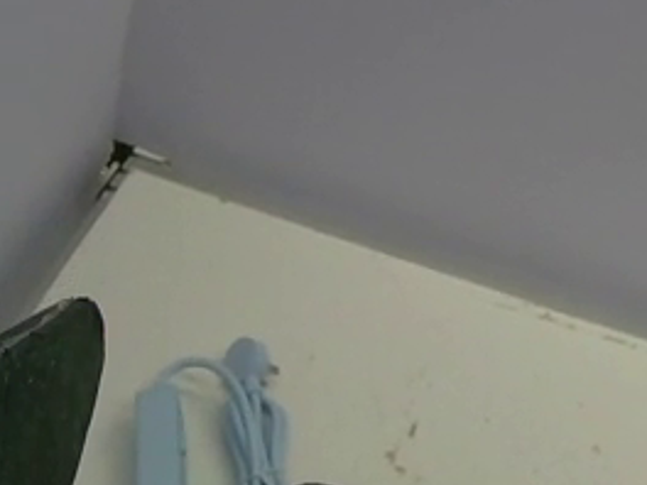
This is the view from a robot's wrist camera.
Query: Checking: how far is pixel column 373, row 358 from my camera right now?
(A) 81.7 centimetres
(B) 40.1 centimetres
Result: A
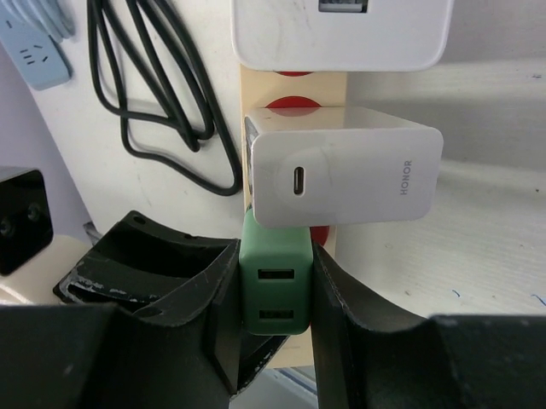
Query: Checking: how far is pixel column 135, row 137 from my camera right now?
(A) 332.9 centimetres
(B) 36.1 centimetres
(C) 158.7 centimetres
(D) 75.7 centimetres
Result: B
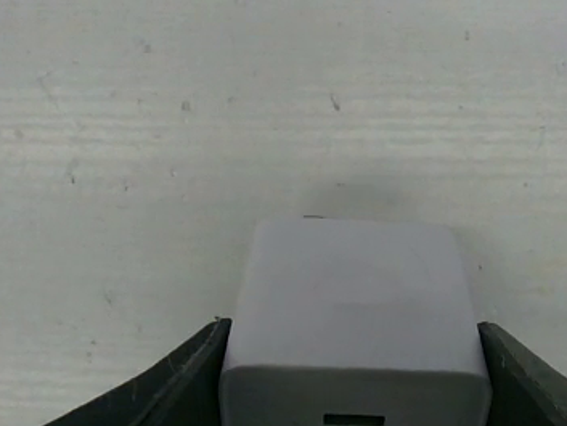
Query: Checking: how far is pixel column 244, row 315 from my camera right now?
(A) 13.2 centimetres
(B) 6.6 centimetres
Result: A
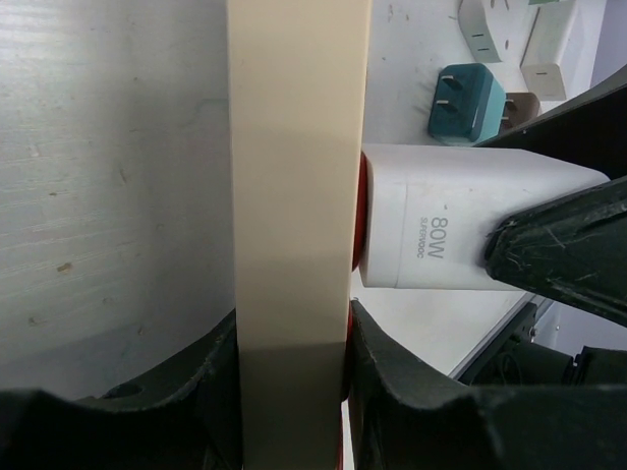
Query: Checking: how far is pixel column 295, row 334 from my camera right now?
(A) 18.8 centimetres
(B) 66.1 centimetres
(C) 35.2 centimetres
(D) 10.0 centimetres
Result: D
